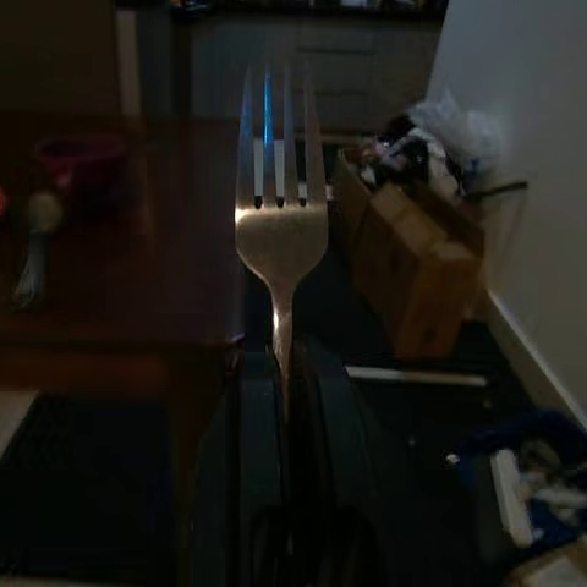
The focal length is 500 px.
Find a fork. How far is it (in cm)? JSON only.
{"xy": [280, 231], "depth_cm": 12.1}
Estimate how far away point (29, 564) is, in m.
0.849
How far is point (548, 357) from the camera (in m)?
1.195
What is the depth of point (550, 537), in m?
0.856
